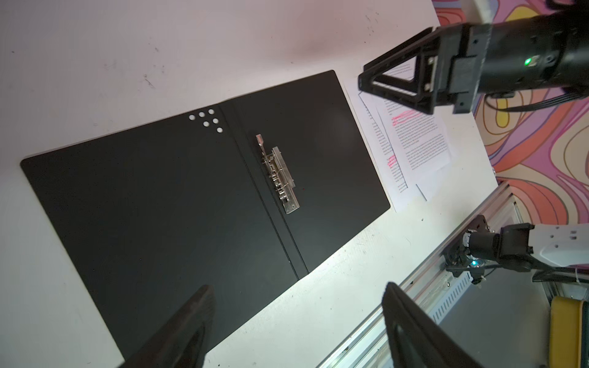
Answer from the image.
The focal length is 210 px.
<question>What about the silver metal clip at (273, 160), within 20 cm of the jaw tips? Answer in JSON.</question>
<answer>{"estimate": false}</answer>
